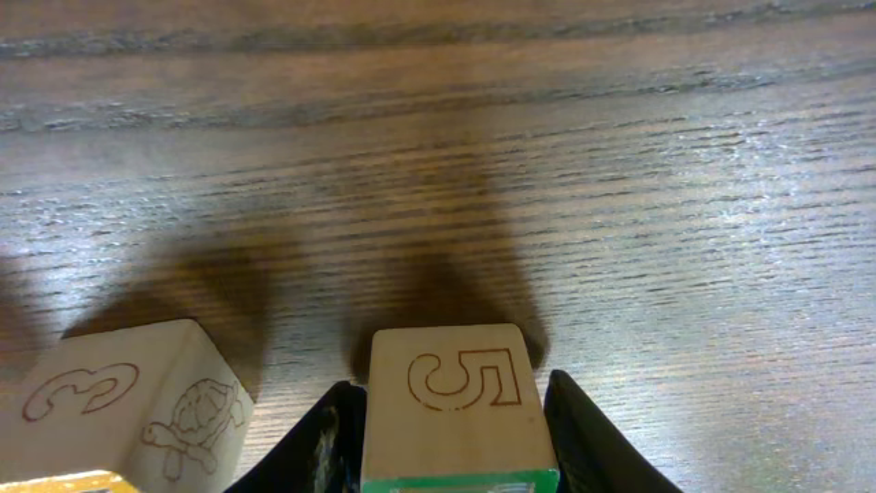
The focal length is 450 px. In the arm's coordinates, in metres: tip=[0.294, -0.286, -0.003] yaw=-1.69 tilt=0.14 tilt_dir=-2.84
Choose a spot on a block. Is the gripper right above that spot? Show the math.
Block: at (457, 436)
Going straight down, the gripper lands at: (433, 382)
Offset right in the image ≈ 0.003 m
Offset up in the image ≈ 0.015 m, ignoring height (the point only appears below the landing spot because of the viewpoint)
Image right, in the arm's axes = (cos(yaw), sin(yaw)) = (cos(-1.69), sin(-1.69)) = (-0.119, -0.993)
Image up, in the arm's axes = (-sin(yaw), cos(yaw)) = (0.993, -0.119)
Move = offset right × image right + offset up × image up = 0.003 × (-0.119, -0.993) + 0.015 × (0.993, -0.119) = (0.015, -0.005) m
New position = tip + move = (0.294, -0.286) + (0.015, -0.005) = (0.309, -0.291) m
Length of the move = √(0.015² + (-0.005)²) = 0.016 m
Lined up (within 0.02 m)? 0.016 < 0.02, so yes
